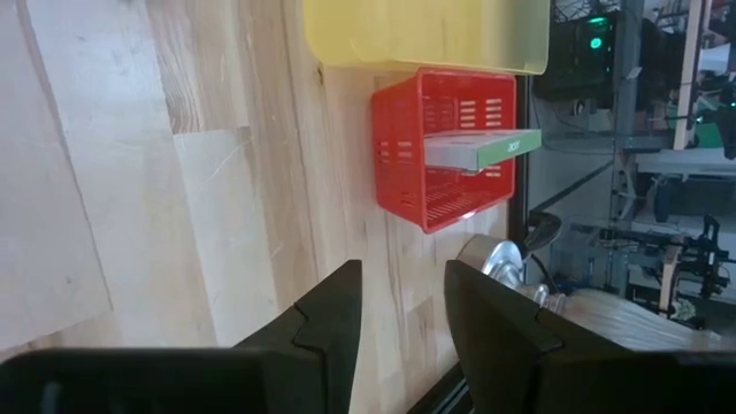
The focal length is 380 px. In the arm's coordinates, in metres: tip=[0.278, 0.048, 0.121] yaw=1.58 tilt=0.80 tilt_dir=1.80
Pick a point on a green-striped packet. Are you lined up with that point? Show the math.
Green-striped packet: at (483, 147)
Where the gripper would land if lowered straight down: (207, 205)
Offset right in the picture ≈ 0.150 m
Offset up in the picture ≈ 0.031 m
Picture right, in the arm's axes = (cos(yaw), sin(yaw)) = (cos(1.58), sin(1.58)) = (-0.009, 1.000)
Picture up, in the arm's axes = (-sin(yaw), cos(yaw)) = (-1.000, -0.009)
Move = offset right × picture right + offset up × picture up = 0.150 × (-0.009, 1.000) + 0.031 × (-1.000, -0.009) = (-0.032, 0.150) m
Goal = tip + move = (0.278, 0.048) + (-0.032, 0.150) = (0.246, 0.198) m
Length of the move = √((-0.032)² + 0.150²) = 0.153 m
Lined up (within 0.02 m)? 0.153 ≥ 0.02, so no
